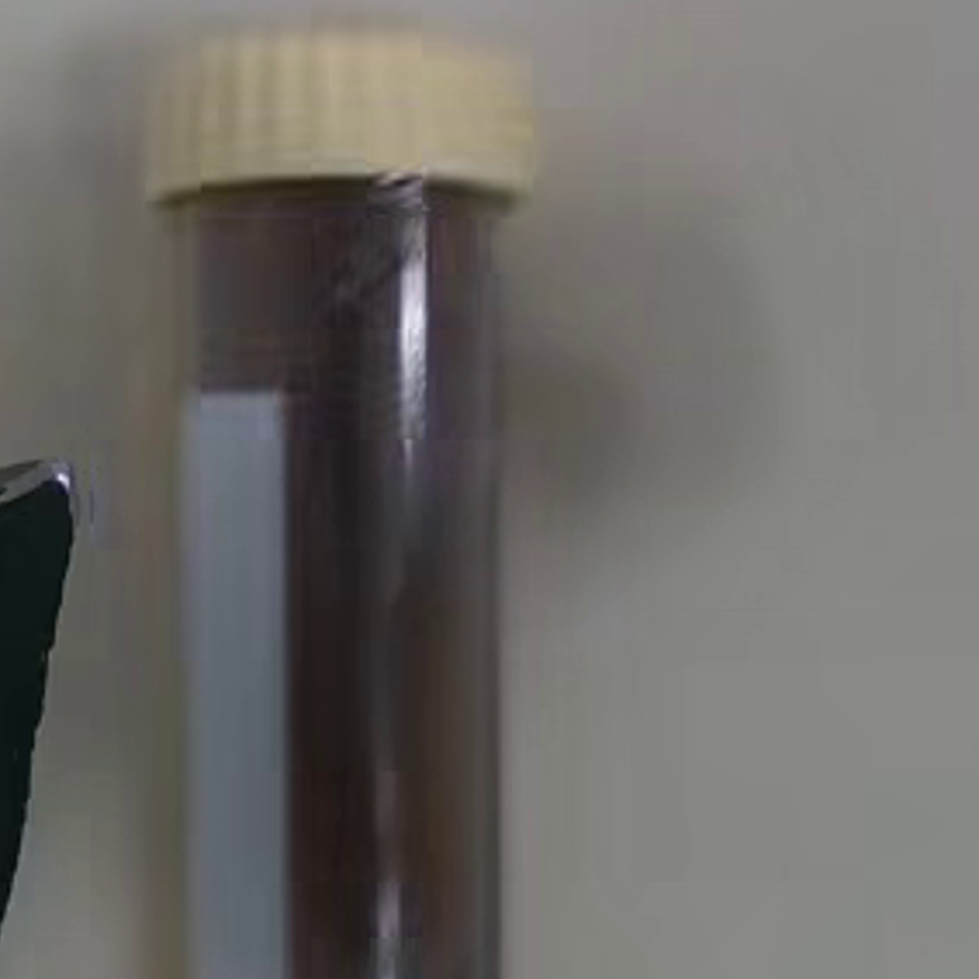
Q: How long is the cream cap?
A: 3 cm
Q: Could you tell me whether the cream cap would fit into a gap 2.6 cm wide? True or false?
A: True
